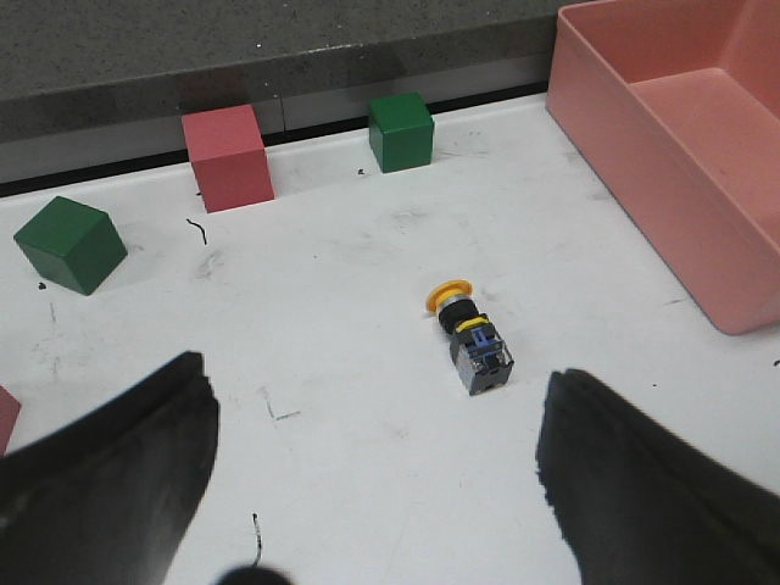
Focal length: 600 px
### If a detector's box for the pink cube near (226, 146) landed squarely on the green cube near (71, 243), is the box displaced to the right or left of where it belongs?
Left.

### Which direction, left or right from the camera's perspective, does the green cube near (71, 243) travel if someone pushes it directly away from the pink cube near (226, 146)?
Left.

